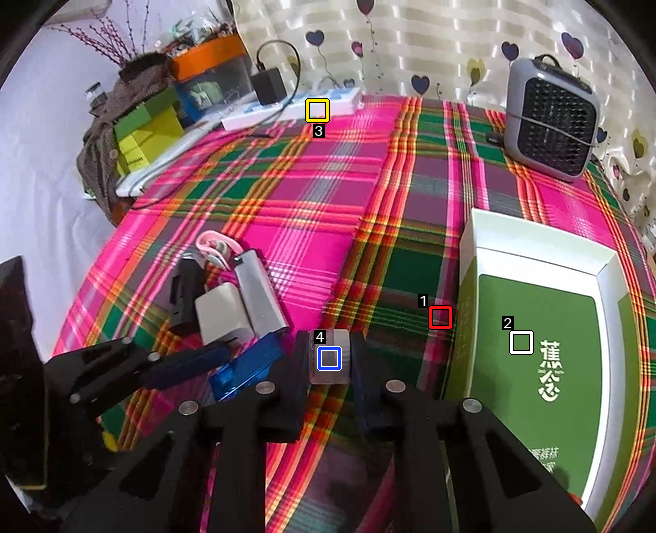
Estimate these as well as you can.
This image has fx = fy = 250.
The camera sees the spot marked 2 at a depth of 0.117 meters.
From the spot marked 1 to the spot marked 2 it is 0.059 meters.
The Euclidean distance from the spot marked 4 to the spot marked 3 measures 0.370 meters.
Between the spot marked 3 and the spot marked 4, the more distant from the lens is the spot marked 3.
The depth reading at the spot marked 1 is 0.144 meters.
